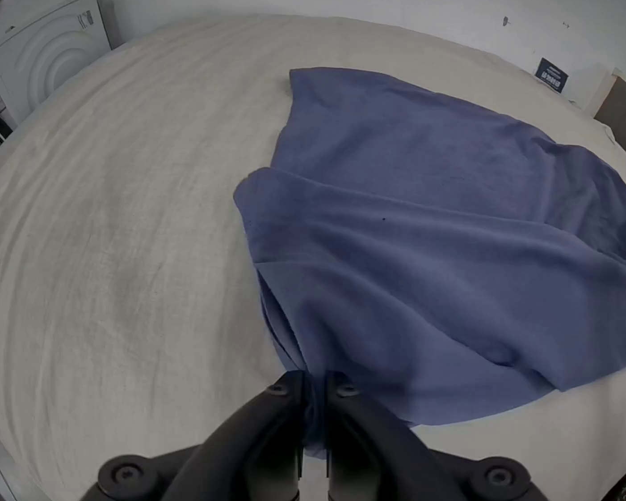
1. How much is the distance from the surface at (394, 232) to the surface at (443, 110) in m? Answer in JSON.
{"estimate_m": 0.192}
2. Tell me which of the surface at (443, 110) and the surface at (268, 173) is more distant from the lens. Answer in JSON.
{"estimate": "surface at (443, 110)"}
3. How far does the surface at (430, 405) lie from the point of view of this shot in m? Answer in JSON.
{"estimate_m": 0.107}
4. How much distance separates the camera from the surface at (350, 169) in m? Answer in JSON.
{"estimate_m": 0.176}
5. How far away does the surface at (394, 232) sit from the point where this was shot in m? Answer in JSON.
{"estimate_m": 0.149}
